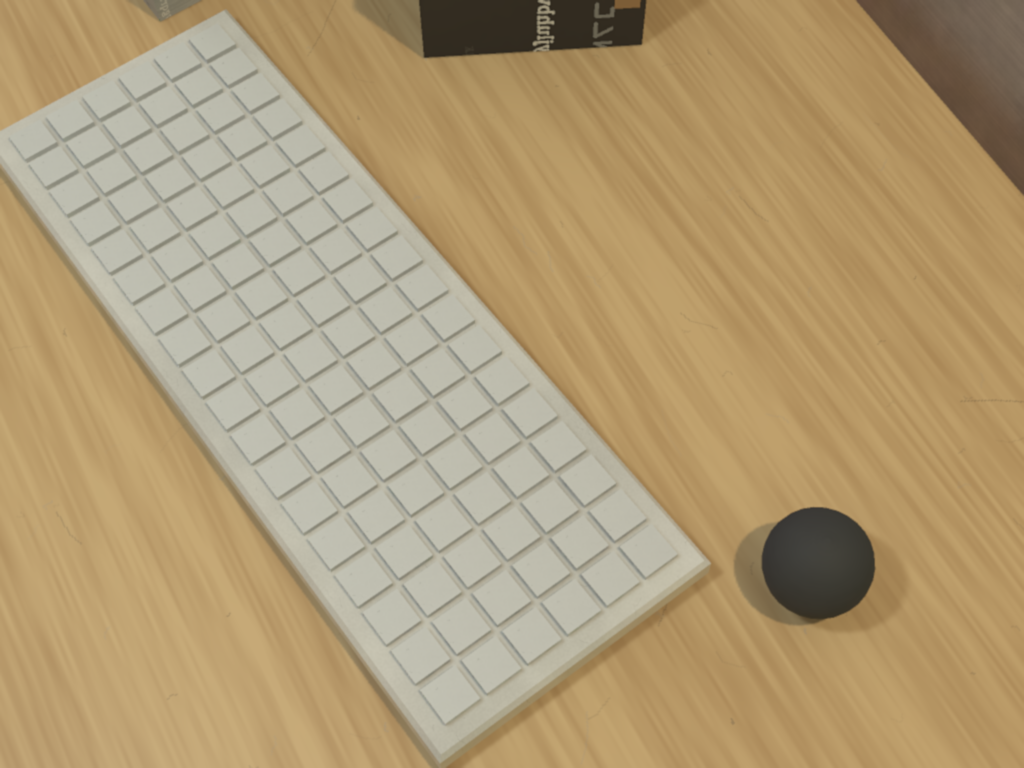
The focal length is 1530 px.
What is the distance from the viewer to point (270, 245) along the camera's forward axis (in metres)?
0.661

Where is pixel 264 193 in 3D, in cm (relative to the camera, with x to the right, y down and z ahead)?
(-11.0, -8.5, 67.7)

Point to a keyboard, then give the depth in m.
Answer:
[348,384], 0.628 m

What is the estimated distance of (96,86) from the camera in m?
0.709

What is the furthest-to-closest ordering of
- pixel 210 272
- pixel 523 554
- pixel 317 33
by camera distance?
pixel 317 33 → pixel 210 272 → pixel 523 554

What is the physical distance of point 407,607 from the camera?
58.1cm

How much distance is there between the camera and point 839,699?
580mm

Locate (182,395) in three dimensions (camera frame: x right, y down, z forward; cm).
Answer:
(-13.6, 0.5, 63.0)

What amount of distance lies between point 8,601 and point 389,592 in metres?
0.152

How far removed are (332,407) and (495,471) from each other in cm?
7.3

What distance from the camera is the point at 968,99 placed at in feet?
4.098

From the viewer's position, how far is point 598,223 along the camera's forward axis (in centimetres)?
68.6

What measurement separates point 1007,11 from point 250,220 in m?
0.721

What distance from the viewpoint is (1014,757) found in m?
0.569

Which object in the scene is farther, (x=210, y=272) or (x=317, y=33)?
(x=317, y=33)

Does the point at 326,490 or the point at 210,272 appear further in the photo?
the point at 210,272

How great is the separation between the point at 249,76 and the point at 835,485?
326 mm

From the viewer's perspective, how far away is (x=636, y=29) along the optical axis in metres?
0.725
